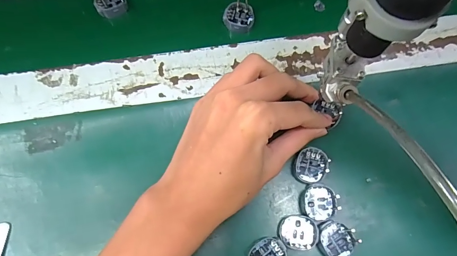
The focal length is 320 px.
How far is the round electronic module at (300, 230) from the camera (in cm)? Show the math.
Edge pixels: (277, 232), (318, 232)
Actual span ≈ 3.1 cm
Span in pixels = 318 - 277 = 41 px
Depth = focal length · actual span / span in pixels = 320 · 3.1 / 41 = 24.2 cm
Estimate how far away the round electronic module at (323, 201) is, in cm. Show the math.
Edge pixels: (300, 206), (340, 206)
Actual span ≈ 3.2 cm
Span in pixels = 340 - 300 = 40 px
Depth = focal length · actual span / span in pixels = 320 · 3.2 / 40 = 25.6 cm
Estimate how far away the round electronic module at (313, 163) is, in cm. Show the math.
Edge pixels: (292, 165), (329, 165)
Actual span ≈ 3.0 cm
Span in pixels = 329 - 292 = 37 px
Depth = focal length · actual span / span in pixels = 320 · 3.0 / 37 = 25.9 cm
